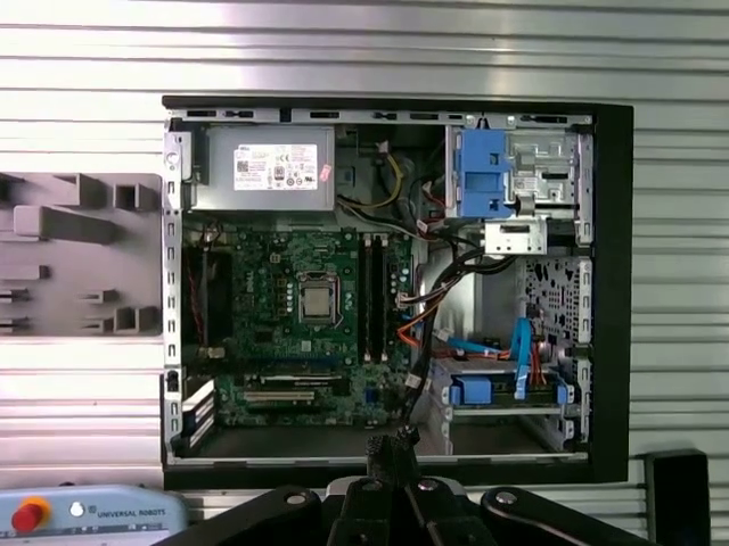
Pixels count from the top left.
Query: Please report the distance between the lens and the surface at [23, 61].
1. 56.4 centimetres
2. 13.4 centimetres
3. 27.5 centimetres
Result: 1.
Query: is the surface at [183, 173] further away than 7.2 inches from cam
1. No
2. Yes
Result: 2.
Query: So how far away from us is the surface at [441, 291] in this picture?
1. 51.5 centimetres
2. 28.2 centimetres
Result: 1.
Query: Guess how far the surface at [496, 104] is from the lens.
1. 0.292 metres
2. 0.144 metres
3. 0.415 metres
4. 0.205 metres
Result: 3.
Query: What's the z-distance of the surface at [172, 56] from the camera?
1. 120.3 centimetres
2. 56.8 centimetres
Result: 2.
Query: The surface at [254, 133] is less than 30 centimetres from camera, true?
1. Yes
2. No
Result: 2.
